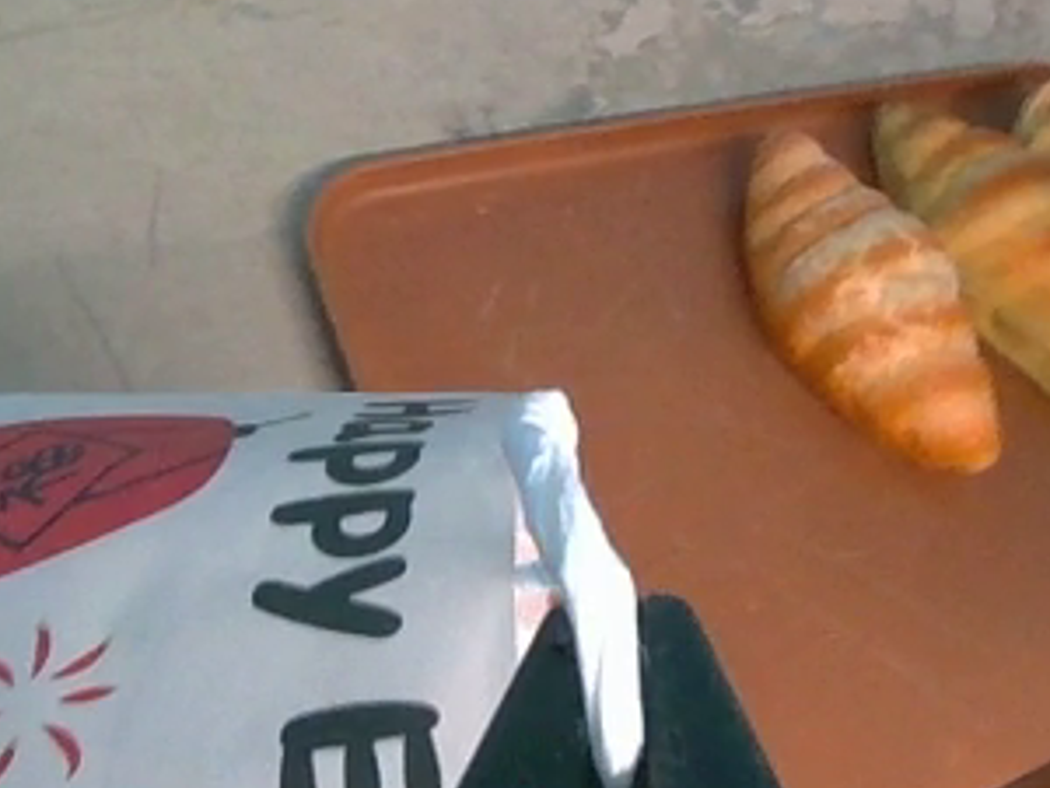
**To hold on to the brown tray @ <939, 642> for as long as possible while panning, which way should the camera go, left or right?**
right

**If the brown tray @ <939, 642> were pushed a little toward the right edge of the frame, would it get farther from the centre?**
yes

